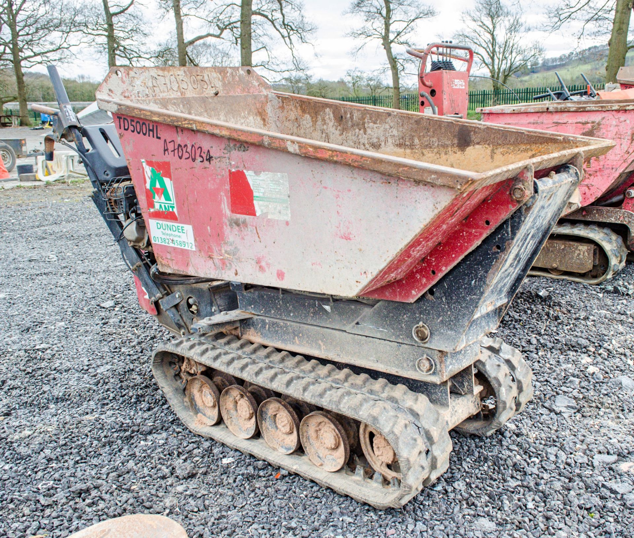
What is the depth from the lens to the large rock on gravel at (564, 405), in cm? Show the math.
Opposite edges: (553, 406), (579, 406)
Real size across the view ≈ 16.1 cm
Size in the image = 579 − 553 = 26 px
Focal length ≈ 560 px
Distance = focal length × real size / size in the image = 560 × 16.1 / 26 = 346.8 cm
